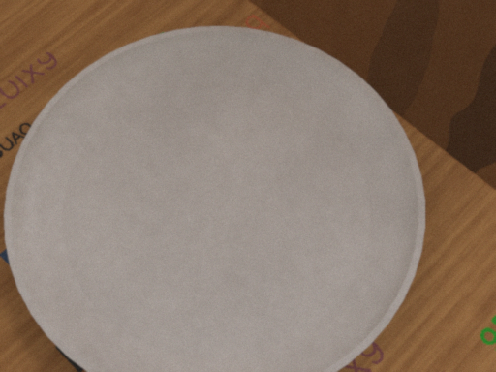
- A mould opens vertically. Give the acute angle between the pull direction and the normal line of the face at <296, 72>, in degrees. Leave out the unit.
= 24
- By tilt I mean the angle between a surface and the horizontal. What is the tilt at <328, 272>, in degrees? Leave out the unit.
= 0
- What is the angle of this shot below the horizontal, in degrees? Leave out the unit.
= 64
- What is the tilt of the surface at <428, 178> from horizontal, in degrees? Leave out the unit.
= 0
